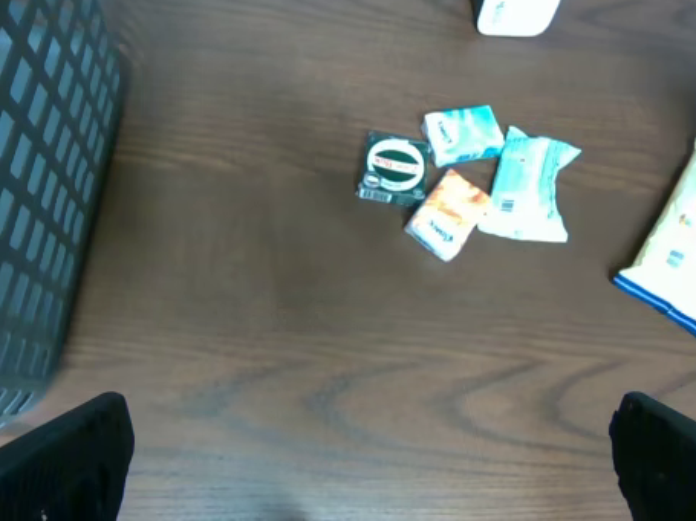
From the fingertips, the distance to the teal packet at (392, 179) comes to 393 mm.
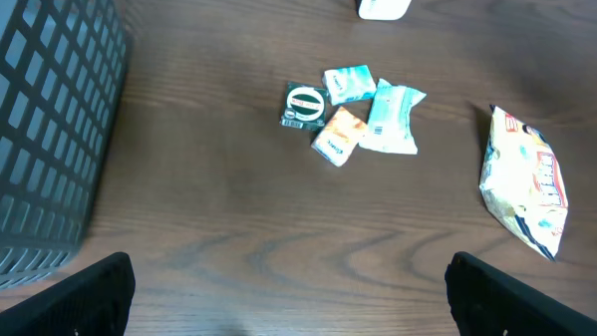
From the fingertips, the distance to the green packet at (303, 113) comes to 393 mm.
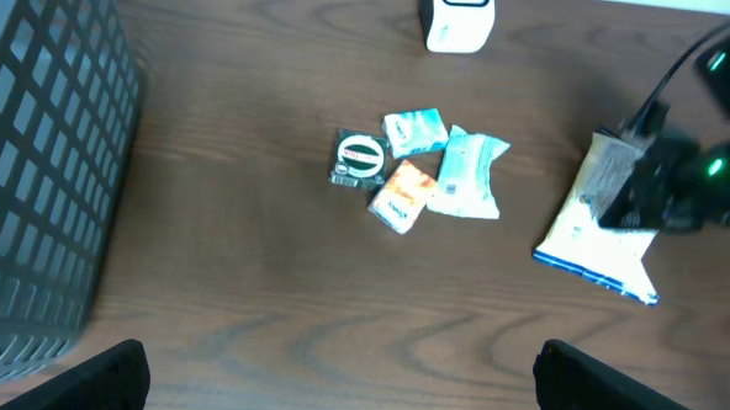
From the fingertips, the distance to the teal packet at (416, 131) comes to 437 mm.
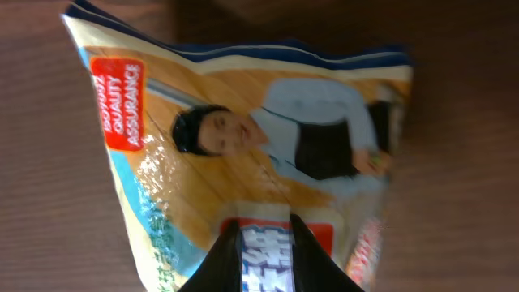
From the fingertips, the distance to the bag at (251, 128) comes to 41 mm.
